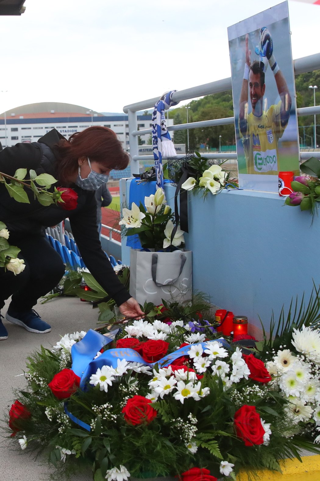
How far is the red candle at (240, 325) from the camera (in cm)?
270.4
